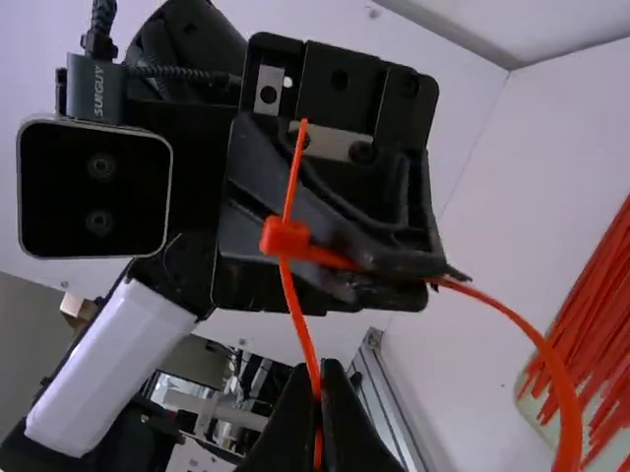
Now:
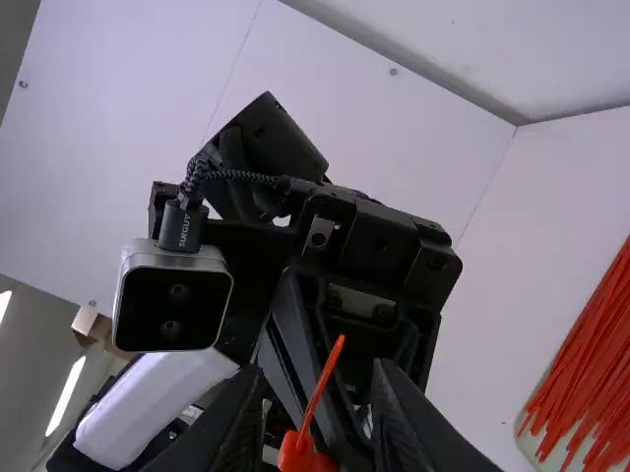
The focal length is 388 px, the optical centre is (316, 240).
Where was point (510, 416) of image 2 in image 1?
[509, 379]
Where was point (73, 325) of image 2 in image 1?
[61, 308]
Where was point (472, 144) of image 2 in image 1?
[462, 92]
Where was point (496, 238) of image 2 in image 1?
[489, 193]
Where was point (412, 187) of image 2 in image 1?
hidden
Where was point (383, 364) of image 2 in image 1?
on the gripper
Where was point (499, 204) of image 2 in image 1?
[492, 156]
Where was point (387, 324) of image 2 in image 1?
moved
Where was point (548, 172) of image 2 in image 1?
[545, 117]
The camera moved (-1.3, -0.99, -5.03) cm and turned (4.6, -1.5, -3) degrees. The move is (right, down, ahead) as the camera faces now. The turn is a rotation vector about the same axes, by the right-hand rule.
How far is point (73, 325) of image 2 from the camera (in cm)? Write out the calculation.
In image 1: (61, 308)
Lens distortion: small
Corrected for the turn = (61, 308) rotated by (-4.6, 1.5, 3) degrees = (67, 326)
Parallax in x = 67 − 73 = -6 px, too small to triangulate
Estimated depth ≈ 274.0 cm
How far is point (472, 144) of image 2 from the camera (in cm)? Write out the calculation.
In image 1: (462, 92)
Lens distortion: small
Corrected for the turn = (462, 92) rotated by (-4.6, 1.5, 3) degrees = (476, 133)
Parallax in y = 133 − 144 = -11 px
Pixels from centre = 133 − 240 = -107 px
Depth = (focal length × move down − pixels from centre × move ahead) ÷ parallax = (388 × (-0.99) − (-107) × (-5.03)) ÷ (-11) = (-384.12 − 538.21) ÷ (-11) = -922.33 ÷ (-11) = 83.8 cm
